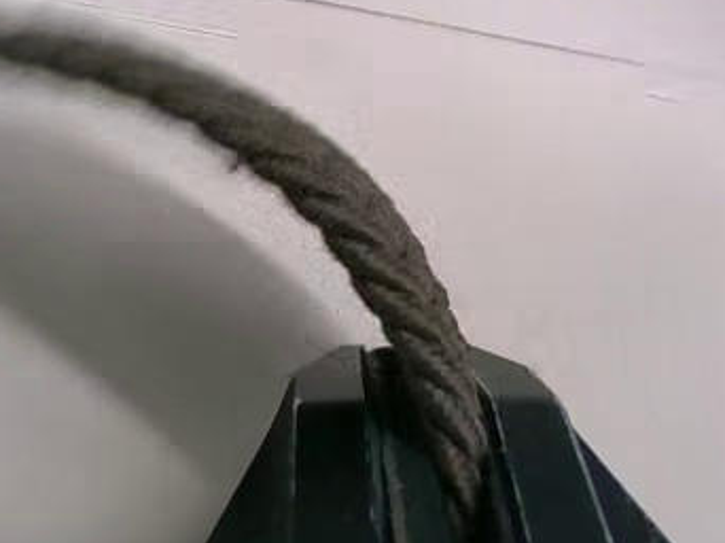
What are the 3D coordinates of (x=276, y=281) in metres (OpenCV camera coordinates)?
(-0.012, 0.001, 0.112)

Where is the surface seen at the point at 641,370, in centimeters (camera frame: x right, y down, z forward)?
(4.0, 1.4, 11.9)

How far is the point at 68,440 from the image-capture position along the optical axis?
9.7 centimetres

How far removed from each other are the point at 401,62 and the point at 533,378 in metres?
0.085

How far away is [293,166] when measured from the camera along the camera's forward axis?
7.5 cm

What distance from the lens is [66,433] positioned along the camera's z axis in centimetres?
9.7

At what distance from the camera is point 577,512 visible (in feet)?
0.197

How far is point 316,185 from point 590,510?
36 millimetres

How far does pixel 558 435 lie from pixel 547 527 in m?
0.010

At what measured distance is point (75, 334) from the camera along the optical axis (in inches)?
4.09

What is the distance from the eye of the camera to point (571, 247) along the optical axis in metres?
0.130

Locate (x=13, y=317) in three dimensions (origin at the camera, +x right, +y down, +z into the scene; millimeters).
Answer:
(-44, 6, 104)

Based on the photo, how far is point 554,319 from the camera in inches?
4.79

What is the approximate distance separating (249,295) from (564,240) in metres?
0.052

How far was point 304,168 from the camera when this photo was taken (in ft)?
0.246

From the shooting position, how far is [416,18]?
15.2 centimetres
